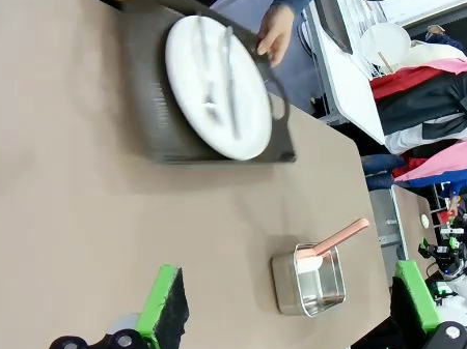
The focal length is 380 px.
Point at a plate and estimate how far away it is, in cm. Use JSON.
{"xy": [197, 75], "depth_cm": 54.9}
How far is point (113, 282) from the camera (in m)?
0.369
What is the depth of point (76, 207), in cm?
35.5
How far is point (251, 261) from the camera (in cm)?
59.2
